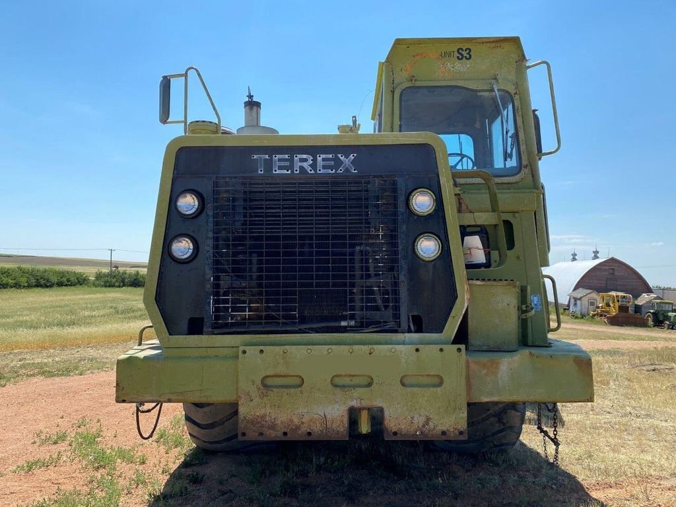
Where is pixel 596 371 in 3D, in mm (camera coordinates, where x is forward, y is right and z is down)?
(8875, 4223, 1936)

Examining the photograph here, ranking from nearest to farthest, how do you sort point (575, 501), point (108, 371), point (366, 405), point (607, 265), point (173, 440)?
point (366, 405) < point (575, 501) < point (173, 440) < point (108, 371) < point (607, 265)

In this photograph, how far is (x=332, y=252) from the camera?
3312 millimetres

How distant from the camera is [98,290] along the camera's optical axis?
50.8 metres

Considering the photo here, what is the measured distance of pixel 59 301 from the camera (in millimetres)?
39219

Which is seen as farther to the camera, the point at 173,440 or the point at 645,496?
the point at 173,440

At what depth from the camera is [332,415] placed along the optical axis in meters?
3.01

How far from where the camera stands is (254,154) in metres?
3.38

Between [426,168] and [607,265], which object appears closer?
[426,168]

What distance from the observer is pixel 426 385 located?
3.02 metres

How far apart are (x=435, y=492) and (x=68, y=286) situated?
56444mm

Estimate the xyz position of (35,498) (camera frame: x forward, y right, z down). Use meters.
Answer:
(3.75, -2.09, 1.69)

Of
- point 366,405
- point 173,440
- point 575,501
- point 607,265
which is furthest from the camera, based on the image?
point 607,265

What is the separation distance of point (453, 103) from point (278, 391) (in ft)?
10.4

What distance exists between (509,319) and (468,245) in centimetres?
101

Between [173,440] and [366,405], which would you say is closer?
[366,405]

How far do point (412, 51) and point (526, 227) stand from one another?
190 cm

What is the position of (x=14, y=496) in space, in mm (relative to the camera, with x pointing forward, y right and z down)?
(3803, -2262, 1699)

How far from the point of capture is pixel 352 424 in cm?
422

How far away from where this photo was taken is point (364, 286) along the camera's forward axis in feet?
10.8

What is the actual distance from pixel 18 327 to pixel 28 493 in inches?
764

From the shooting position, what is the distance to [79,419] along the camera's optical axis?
5941mm

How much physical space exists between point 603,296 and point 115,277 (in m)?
45.3
